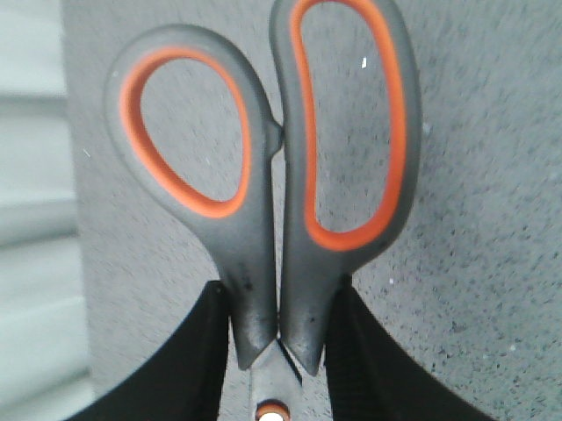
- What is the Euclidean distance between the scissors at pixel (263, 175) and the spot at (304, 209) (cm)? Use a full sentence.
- The straight-line distance between the scissors at pixel (263, 175) and the spot at (304, 209) is 1.2 cm.
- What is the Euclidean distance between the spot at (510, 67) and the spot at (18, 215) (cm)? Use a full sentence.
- The straight-line distance between the spot at (510, 67) and the spot at (18, 215) is 45.3 cm.
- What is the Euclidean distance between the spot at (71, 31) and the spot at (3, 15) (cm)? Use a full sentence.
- The straight-line distance between the spot at (71, 31) and the spot at (3, 15) is 6.6 cm.
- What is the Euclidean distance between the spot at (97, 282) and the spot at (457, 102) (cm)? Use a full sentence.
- The straight-line distance between the spot at (97, 282) and the spot at (457, 102) is 39.3 cm.
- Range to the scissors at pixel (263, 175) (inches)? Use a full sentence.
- The distance from the camera to the scissors at pixel (263, 175) is 4.0 in.
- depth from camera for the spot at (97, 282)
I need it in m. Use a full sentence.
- In camera coordinates, the spot at (97, 282) has a depth of 0.466 m.
